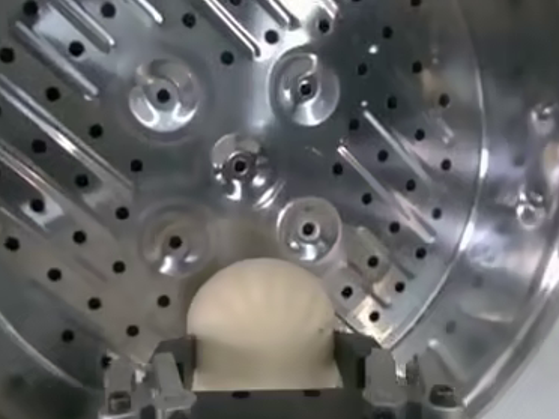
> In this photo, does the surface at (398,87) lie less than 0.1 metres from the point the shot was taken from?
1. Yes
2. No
2
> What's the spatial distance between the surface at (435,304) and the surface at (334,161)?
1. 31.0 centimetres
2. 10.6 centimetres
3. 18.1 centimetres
2
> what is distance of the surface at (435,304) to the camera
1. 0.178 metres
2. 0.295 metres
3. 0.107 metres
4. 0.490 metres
2
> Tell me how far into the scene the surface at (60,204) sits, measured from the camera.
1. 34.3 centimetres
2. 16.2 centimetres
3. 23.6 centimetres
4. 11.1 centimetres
3
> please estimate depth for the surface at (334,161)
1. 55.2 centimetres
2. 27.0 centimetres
2
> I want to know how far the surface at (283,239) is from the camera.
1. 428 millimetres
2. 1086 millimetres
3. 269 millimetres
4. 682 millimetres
3
